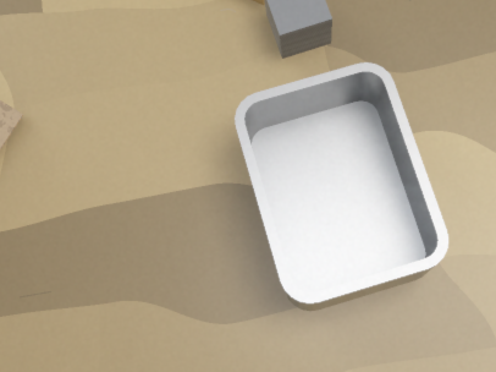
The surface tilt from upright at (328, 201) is 90 degrees.
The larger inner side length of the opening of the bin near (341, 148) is 0.071m.
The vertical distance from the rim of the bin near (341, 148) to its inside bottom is 0.029m.
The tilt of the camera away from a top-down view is 16 degrees.
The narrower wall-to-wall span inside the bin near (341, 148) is 0.052m.
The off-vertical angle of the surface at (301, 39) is 0 degrees.
